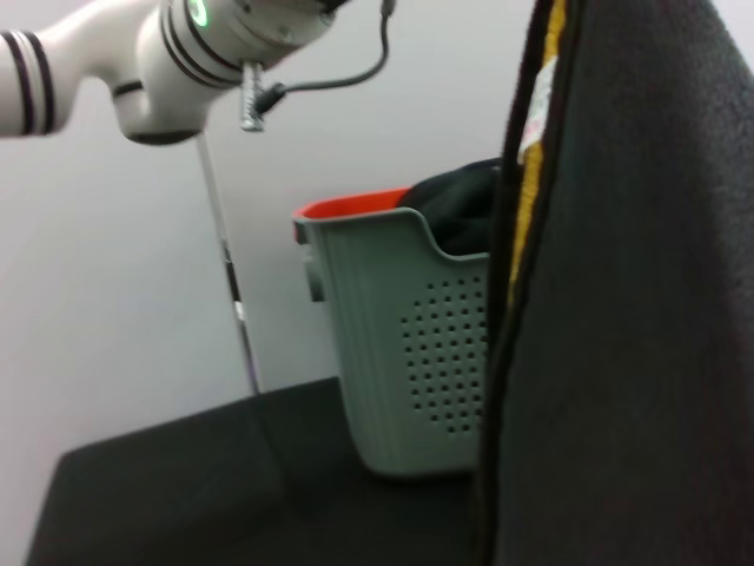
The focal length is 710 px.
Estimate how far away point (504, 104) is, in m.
0.791
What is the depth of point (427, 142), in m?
0.776
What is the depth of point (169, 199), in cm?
71.8
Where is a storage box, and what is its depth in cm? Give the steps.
Pixel: (412, 342)
Endpoints: (388, 209), (411, 475)
Span in pixels = √((411 − 388)² + (475 − 209)²) = 267 px
Physical span ≈ 18.6 cm
Depth = focal length × physical span ÷ span in pixels = 710 × 18.6 ÷ 267 = 49.5 cm
